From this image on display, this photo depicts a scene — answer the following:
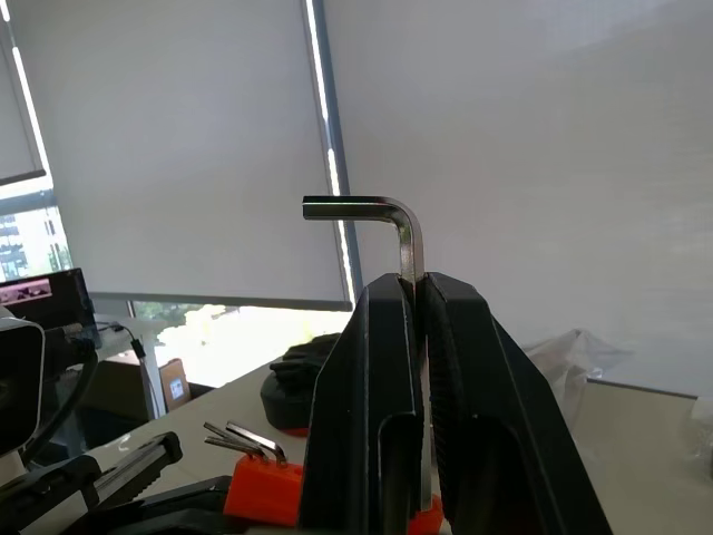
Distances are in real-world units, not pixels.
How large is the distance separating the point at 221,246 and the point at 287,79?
434 millimetres

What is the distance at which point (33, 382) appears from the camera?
0.498 feet

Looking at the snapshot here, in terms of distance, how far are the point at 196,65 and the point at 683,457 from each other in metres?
1.075

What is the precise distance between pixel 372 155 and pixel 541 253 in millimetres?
349

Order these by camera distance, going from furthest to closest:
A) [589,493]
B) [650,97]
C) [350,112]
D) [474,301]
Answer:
1. [350,112]
2. [650,97]
3. [474,301]
4. [589,493]

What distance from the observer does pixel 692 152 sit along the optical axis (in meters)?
0.551

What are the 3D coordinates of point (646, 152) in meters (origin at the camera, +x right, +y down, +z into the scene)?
(0.393, -0.155, 0.579)

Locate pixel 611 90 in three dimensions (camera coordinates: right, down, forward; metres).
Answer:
(0.348, -0.238, 0.584)

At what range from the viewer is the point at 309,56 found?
0.847 m

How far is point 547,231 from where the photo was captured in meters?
0.679

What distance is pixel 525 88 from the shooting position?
646 millimetres

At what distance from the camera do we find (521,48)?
636 mm

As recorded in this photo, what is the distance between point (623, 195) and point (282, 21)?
2.252ft

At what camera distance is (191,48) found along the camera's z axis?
97.8cm

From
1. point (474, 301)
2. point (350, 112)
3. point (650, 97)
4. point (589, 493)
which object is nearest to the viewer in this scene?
point (589, 493)

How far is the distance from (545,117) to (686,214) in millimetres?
227

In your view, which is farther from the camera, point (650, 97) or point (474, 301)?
point (650, 97)

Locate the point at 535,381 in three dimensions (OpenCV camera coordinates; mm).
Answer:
(28, 17, 66)

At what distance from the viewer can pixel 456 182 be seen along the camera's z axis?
0.749 m

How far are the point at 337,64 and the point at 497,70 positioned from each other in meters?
0.302

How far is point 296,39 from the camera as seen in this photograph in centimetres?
85.1

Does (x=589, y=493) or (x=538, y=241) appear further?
(x=538, y=241)
